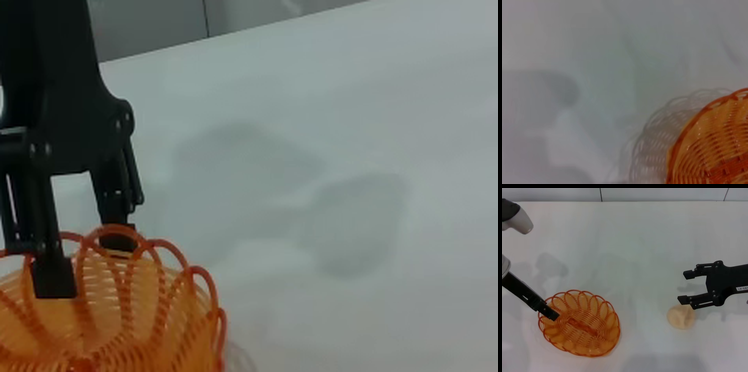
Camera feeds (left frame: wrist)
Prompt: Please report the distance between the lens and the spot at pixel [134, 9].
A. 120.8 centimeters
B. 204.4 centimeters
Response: B. 204.4 centimeters

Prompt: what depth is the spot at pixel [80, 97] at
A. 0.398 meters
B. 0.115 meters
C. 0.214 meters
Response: A. 0.398 meters

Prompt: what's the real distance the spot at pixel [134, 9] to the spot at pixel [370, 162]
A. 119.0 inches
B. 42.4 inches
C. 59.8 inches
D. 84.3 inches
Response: C. 59.8 inches

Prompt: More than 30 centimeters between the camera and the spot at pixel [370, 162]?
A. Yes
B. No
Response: A. Yes

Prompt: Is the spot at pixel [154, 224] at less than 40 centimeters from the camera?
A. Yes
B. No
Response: B. No

